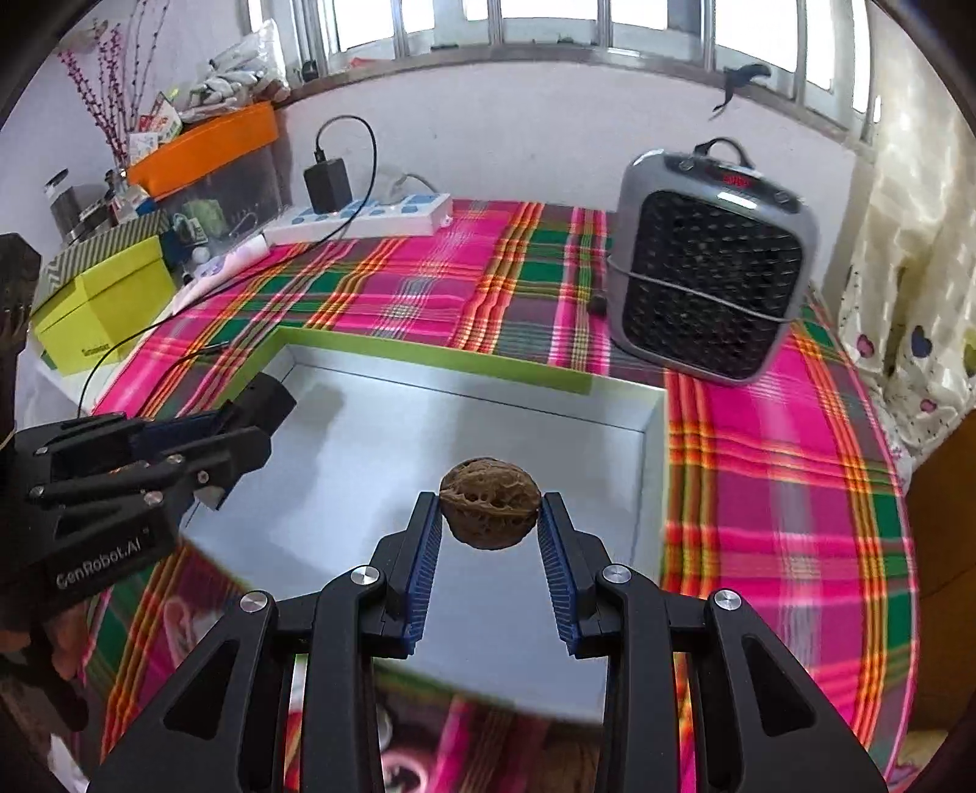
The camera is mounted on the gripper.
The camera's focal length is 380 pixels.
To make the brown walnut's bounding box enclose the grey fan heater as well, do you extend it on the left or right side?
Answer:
Right
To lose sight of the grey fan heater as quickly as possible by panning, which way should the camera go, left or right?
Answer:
Left
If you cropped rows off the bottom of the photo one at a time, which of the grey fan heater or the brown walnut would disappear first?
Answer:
The brown walnut
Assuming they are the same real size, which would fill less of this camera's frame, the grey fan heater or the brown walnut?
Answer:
The grey fan heater
